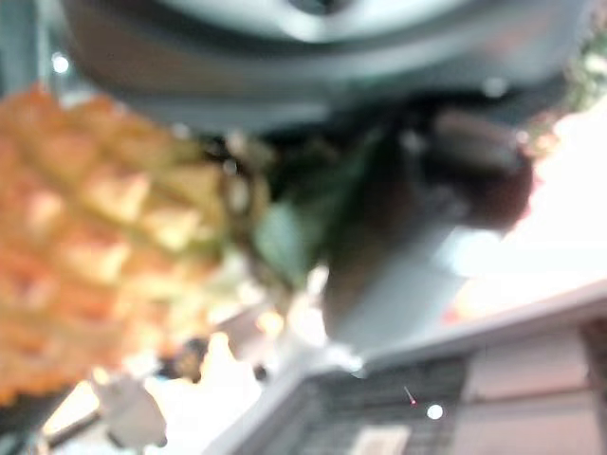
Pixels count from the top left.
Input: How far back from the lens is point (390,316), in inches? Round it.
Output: 3 in.
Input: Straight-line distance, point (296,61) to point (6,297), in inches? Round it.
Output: 4 in.
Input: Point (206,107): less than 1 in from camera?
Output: Nope.
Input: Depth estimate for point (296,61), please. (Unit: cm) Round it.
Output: 6 cm.
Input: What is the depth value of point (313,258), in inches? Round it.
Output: 3 in.
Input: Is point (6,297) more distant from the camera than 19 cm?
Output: Nope.
